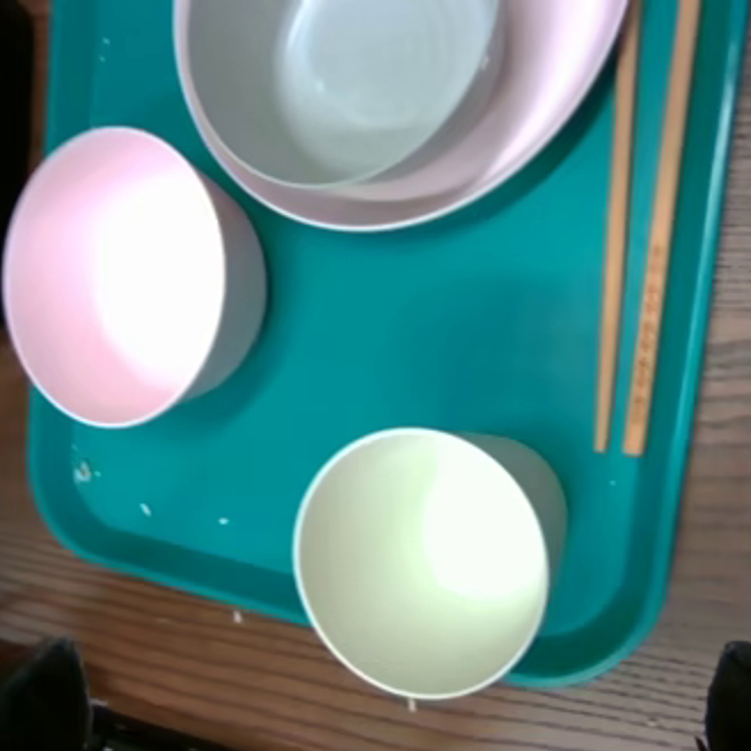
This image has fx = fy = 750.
Along the gripper's pointing direction, the teal tray at pixel x=433, y=319 lies ahead of the fingertips by 20.7 cm.
Relative to the gripper's fingertips, the pale plate at pixel x=562, y=53 is positioned 5.6 cm to the right, 7.7 cm up and 21.1 cm forward.
The side of the gripper that the teal tray at pixel x=433, y=319 is on is the right.
The arm's lateral step to align the jaws with the deeper bowl at pixel x=133, y=255 is 12.1 cm to the left.
Along the tool axis, the deeper bowl at pixel x=133, y=255 sits beyond the tool tip by 26.6 cm.
